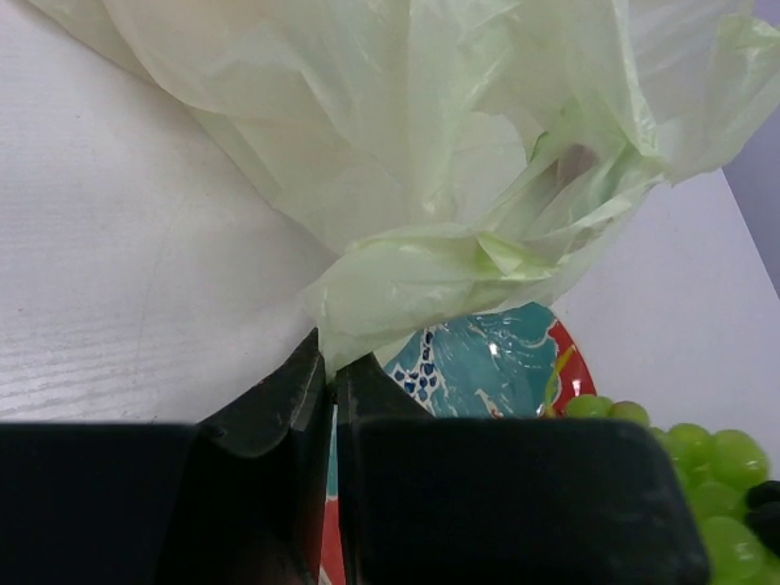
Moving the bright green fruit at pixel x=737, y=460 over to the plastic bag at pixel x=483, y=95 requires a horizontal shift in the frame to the left.
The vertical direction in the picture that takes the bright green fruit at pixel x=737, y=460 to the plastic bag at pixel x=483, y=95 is up.
